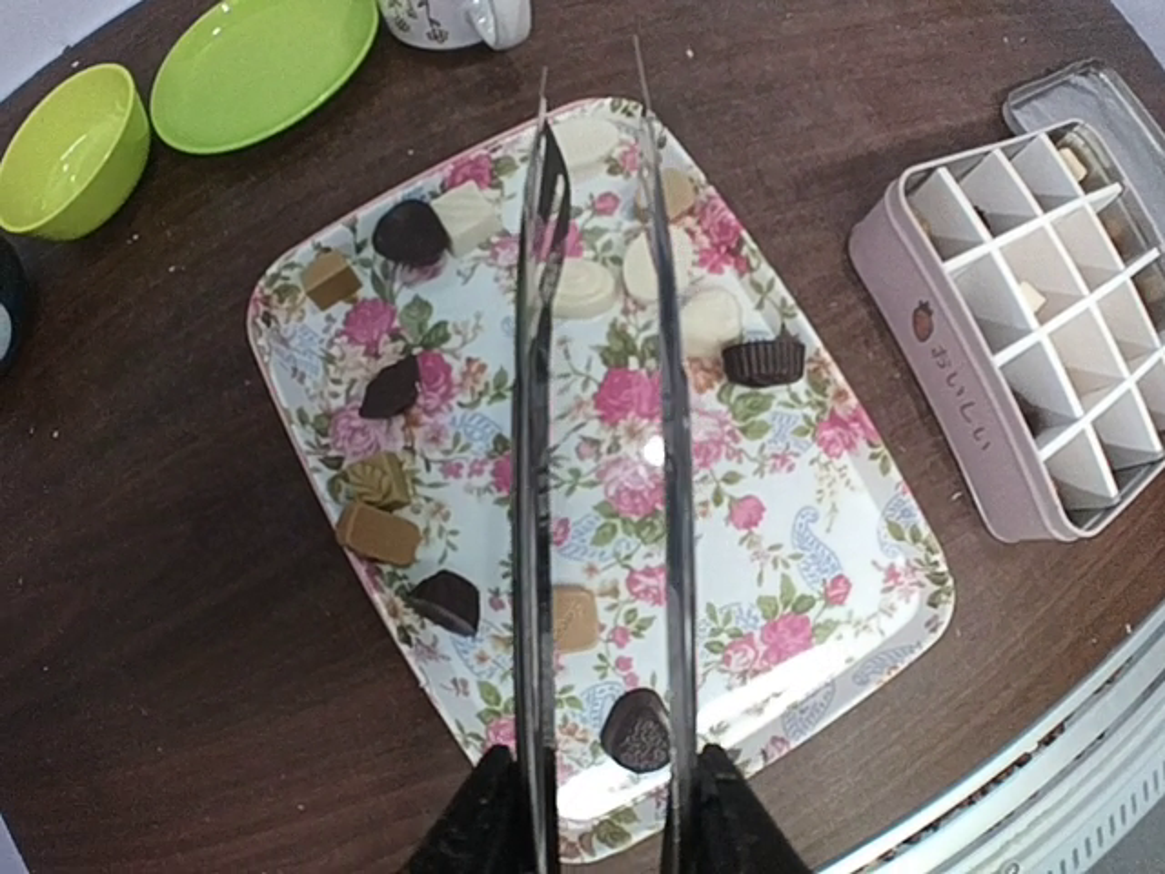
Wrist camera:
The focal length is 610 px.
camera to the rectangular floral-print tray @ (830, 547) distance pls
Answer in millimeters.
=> 251 mm
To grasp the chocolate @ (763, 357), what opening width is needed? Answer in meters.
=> 0.021 m
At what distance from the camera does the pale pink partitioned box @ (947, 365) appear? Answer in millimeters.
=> 244 mm
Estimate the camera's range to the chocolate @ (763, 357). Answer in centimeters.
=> 24.0 cm
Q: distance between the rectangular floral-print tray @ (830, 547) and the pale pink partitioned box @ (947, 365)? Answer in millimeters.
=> 98 mm
